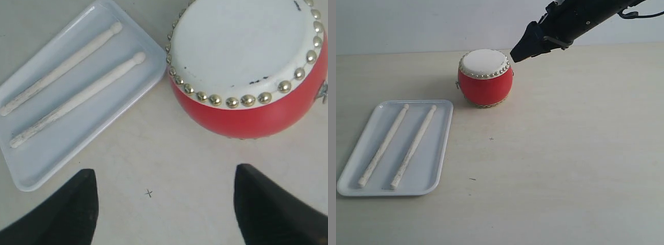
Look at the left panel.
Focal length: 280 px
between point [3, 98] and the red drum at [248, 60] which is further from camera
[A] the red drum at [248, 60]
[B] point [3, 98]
[B]
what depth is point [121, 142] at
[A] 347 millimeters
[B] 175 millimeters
[A]
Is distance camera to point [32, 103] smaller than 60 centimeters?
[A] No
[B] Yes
[B]
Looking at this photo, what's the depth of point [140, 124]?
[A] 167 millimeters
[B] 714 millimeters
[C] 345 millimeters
[C]
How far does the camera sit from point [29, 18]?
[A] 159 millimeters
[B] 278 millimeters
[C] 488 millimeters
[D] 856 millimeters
[C]
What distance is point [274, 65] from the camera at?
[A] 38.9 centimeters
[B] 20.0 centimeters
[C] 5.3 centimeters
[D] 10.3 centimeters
[B]
